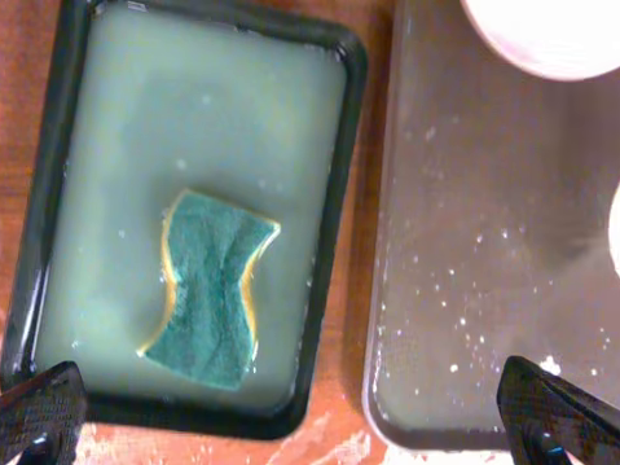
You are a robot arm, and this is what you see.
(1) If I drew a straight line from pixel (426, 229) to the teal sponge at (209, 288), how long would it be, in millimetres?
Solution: 169 mm
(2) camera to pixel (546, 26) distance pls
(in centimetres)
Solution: 33.5 cm
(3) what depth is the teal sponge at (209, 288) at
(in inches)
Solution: 10.7 in
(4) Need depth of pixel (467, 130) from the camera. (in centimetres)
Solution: 33.1 cm
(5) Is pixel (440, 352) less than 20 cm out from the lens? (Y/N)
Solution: N
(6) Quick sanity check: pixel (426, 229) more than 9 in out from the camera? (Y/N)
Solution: Y
